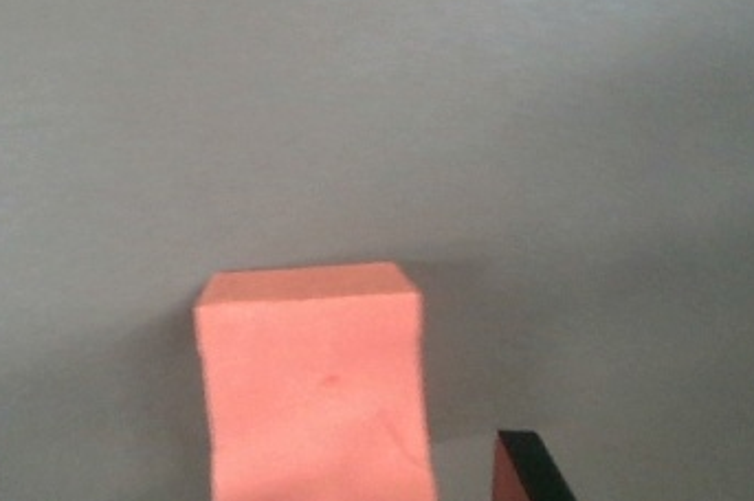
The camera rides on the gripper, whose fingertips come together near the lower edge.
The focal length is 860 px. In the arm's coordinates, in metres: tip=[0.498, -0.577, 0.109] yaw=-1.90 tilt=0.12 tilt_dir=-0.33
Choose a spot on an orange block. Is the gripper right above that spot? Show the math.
Orange block: pixel (313, 350)
Going straight down, the gripper lands at: (257, 403)
Offset right in the picture ≈ 0.014 m
Offset up in the picture ≈ 0.013 m
Picture right, in the arm's axes = (cos(yaw), sin(yaw)) = (cos(-1.90), sin(-1.90)) = (-0.323, -0.946)
Picture up, in the arm's axes = (-sin(yaw), cos(yaw)) = (0.946, -0.323)
Move = offset right × picture right + offset up × picture up = 0.014 × (-0.323, -0.946) + 0.013 × (0.946, -0.323) = (0.008, -0.017) m
Goal = tip + move = (0.498, -0.577) + (0.008, -0.017) = (0.506, -0.594) m
Distance to move = √(0.008² + (-0.017)²) = 0.019 m
Lined up (within 0.02 m)? 0.019 < 0.02, so yes
